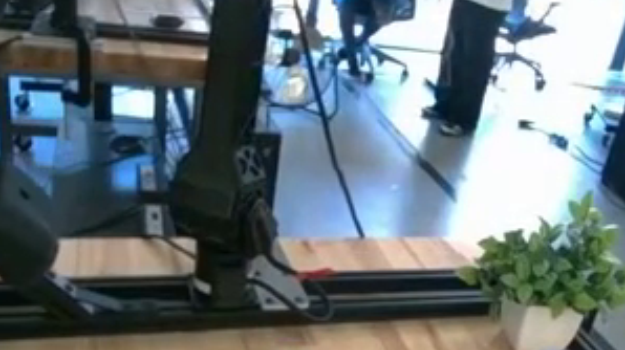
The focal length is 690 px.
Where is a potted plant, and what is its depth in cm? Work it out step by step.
Pixel: (554, 277)
Endpoints: (500, 310), (617, 229)
Size in pixels = √((617 − 500)² + (310 − 229)²) = 142 px
Physical size ≈ 14.4 cm
Distance from the camera = focal length × physical size ÷ size in pixels = 690 × 14.4 ÷ 142 = 70.0 cm
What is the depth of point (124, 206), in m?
2.382
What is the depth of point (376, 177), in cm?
334.9
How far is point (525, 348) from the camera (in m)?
0.723
